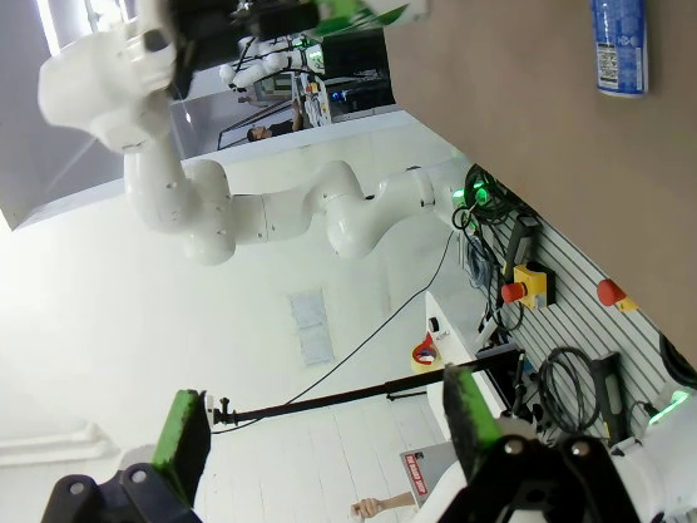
How far away does the blue can at (616, 21) sit from the point where this was shot, in feet? 1.0 ft.
For this image, determine the depth of the spot at (206, 304). (in feet) 7.8 ft.
Where along the depth axis is the spot at (312, 243), counting from the camera, in feet? 7.6 ft.
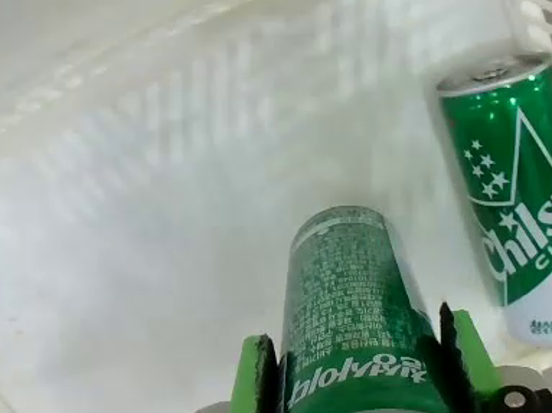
How far away does the spot at (199, 215) sit from the point where this was shot, in feet? 0.8 ft.
For this image, determine the depth of the spot at (6, 163). (in feet) 0.8 ft.
Where along the depth axis is the green can at (342, 304), counting from the camera, in feet? 0.5 ft.
